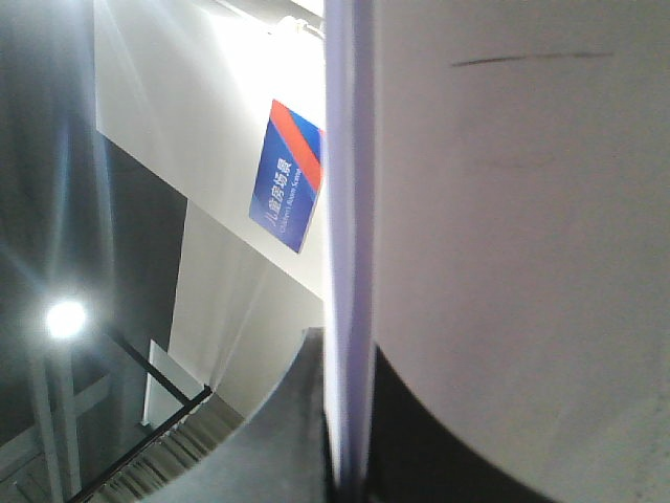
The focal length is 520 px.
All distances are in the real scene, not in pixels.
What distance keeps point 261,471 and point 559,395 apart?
0.231 meters

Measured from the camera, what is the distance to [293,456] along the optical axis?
0.232ft

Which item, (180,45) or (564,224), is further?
(180,45)

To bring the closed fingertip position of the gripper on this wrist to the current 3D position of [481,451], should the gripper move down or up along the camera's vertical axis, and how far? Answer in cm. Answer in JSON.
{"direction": "down", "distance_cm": 4.1}

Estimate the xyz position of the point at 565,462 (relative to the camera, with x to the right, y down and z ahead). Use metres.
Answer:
(0.118, 0.117, 0.267)

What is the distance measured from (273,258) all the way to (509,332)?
1940 mm

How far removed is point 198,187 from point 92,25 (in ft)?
2.766

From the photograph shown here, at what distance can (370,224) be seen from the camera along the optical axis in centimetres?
10.0

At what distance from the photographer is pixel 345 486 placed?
94mm

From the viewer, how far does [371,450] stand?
71mm

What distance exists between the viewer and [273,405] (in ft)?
0.275

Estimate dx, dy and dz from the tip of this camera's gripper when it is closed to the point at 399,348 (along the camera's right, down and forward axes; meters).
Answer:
(0.031, 0.024, 0.124)

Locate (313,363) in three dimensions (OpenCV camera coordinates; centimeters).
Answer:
(-0.4, 2.5, 10.0)

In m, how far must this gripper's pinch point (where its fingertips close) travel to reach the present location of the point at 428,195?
0.139

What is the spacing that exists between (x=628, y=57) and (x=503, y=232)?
88mm

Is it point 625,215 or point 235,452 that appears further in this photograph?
point 625,215

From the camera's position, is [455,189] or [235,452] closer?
[235,452]

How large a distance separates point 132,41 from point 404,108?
7.349 feet

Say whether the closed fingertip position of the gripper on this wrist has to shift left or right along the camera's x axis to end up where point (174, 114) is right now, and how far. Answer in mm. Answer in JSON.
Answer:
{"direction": "left", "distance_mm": 667}

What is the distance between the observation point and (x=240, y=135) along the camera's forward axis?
2.025 metres

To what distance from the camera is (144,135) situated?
2330 millimetres

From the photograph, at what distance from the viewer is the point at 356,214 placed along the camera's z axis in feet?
0.315

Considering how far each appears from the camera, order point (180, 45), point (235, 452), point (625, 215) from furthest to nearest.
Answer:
point (180, 45)
point (625, 215)
point (235, 452)

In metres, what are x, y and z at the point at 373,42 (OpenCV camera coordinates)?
(0.017, -0.085, 0.231)

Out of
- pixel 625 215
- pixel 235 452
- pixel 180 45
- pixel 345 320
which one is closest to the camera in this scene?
pixel 235 452

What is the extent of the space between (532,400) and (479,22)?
17.9 cm

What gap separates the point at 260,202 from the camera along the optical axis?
209.6 cm
